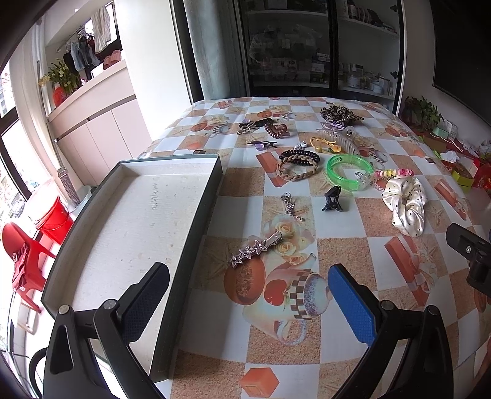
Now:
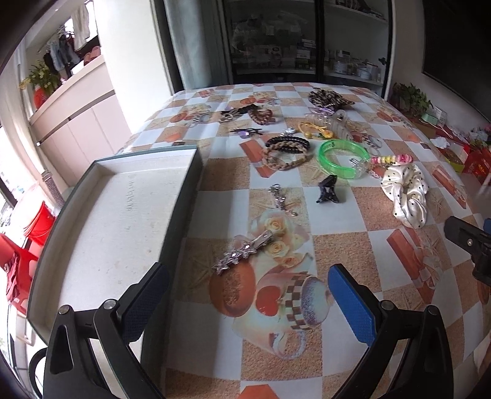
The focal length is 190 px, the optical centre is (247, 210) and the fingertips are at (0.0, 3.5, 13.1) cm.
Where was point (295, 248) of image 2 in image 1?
[301, 248]
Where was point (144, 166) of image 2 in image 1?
[167, 170]
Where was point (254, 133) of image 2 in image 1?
[270, 146]
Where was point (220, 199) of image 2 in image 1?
[237, 204]
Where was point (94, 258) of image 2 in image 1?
[117, 250]
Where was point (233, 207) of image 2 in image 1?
[248, 212]
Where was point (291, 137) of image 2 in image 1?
[302, 151]
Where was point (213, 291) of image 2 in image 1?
[228, 282]
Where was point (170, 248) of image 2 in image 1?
[192, 243]
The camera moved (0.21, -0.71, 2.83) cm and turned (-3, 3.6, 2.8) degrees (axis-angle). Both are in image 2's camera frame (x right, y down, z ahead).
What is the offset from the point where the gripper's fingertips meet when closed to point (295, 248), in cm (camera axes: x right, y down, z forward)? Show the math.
Match in image 1: (301, 248)
Lens distortion: too large to triangulate
Depth by eye ≈ 17.3 cm
Right of the camera ≈ 4.5 cm
Down from the camera ≈ 3.6 cm
Offset = (right, down, depth) − fingertips = (4.5, 3.6, 17.3) − (0.0, 3.5, 13.1) = (4.5, 0.1, 4.2) cm
Between the fingers? no
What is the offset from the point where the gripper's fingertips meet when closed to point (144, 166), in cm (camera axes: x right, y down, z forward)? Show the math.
Match in image 1: (167, 170)
Lens distortion: too large to triangulate
Depth by eye ≈ 26.2 cm
Right of the camera ≈ -16.4 cm
Down from the camera ≈ -6.9 cm
Offset = (right, down, depth) − fingertips = (-16.4, -6.9, 26.2) − (0.0, 3.5, 13.1) = (-16.4, -10.4, 13.1) cm
Between the fingers? no
